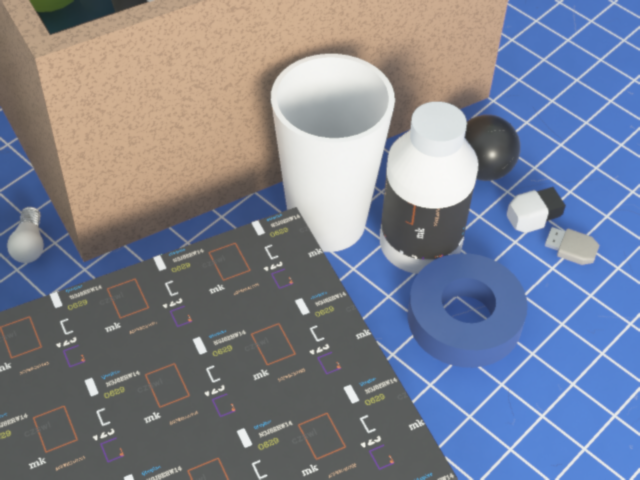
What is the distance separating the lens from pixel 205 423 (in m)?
0.574

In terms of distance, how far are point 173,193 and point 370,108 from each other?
0.131m

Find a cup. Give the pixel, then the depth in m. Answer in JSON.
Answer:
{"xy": [331, 165], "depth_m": 0.631}

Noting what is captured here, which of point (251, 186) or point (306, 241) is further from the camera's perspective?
point (251, 186)

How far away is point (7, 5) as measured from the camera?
1.927ft

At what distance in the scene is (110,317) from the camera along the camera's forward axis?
2.006ft

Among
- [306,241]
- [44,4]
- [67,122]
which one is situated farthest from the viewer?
[44,4]

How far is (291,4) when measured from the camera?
2.059 feet

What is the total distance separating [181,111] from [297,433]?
197 millimetres

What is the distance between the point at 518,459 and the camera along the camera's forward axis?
2.050 feet

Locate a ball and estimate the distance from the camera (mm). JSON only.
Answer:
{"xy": [493, 145], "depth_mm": 714}

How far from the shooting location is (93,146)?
0.630 meters

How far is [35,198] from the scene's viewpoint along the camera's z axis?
0.729 meters

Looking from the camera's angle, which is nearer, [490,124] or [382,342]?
[382,342]

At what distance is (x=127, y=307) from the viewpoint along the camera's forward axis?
61.6 cm

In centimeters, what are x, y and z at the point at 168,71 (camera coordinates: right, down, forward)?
(-8.2, -9.1, 61.7)

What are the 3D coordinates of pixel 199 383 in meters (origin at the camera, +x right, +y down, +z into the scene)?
(-0.062, 0.074, 0.588)

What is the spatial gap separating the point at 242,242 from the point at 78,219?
0.101 metres

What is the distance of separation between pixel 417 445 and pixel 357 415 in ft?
0.111
